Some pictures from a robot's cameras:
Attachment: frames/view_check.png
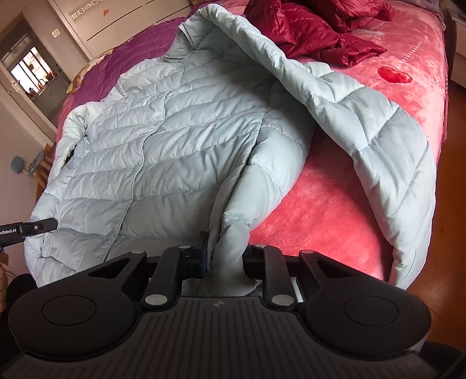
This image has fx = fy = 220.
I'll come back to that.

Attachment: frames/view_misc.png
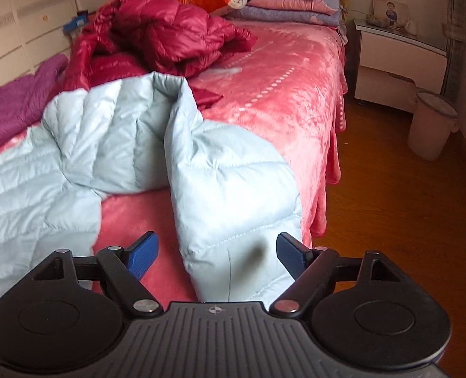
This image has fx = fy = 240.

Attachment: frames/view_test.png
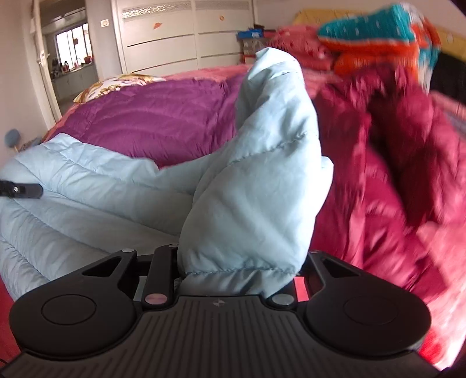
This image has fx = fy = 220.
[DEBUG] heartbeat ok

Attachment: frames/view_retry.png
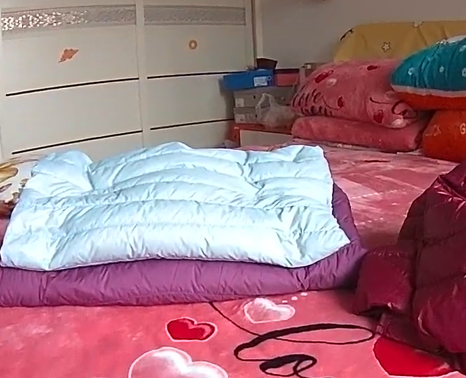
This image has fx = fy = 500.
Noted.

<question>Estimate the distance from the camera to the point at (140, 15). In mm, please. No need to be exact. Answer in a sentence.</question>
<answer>The camera is separated from the point at (140, 15) by 2555 mm.</answer>
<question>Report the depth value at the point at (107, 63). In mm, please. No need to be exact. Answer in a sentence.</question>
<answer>In camera coordinates, the point at (107, 63) has a depth of 2503 mm.</answer>
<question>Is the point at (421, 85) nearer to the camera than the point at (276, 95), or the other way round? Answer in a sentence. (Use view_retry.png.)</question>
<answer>Of the point at (276, 95) and the point at (421, 85), the camera is closer to the point at (421, 85).</answer>
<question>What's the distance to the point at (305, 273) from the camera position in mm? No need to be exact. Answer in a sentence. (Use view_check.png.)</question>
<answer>Relative to the camera, the point at (305, 273) sits at a depth of 76 mm.</answer>
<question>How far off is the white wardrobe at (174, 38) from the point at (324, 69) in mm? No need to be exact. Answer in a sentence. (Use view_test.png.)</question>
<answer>Going straight from the point at (324, 69) to the white wardrobe at (174, 38) covers 1563 mm.</answer>
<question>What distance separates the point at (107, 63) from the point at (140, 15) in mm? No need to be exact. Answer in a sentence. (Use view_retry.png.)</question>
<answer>A string stretched from the point at (107, 63) to the point at (140, 15) would measure 328 mm.</answer>
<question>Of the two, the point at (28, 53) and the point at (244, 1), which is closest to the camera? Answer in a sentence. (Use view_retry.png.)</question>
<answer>Of the point at (28, 53) and the point at (244, 1), nearest the camera position is the point at (28, 53).</answer>
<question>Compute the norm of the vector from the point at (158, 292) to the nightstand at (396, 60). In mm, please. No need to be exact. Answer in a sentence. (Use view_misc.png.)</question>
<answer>A straight line from the point at (158, 292) to the nightstand at (396, 60) would be 1263 mm long.</answer>
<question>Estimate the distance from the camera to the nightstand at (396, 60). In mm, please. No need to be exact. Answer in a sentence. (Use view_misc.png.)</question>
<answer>By my estimate, the nightstand at (396, 60) is 813 mm from the camera.</answer>
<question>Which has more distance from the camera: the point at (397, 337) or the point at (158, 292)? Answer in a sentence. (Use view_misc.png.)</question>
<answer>Ranking the point at (158, 292) and the point at (397, 337) by depth, the farther comes out as the point at (158, 292).</answer>
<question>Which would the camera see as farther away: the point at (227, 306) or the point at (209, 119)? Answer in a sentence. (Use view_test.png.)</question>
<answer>Ranking the point at (227, 306) and the point at (209, 119) by depth, the farther comes out as the point at (209, 119).</answer>
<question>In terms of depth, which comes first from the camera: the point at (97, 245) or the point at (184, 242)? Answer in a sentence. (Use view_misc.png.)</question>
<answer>Weighing the point at (97, 245) against the point at (184, 242) for camera distance, the nearer is the point at (184, 242).</answer>
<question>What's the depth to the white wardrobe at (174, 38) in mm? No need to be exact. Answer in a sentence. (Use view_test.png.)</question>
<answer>Looking through the camera, the white wardrobe at (174, 38) is about 1766 mm away.</answer>
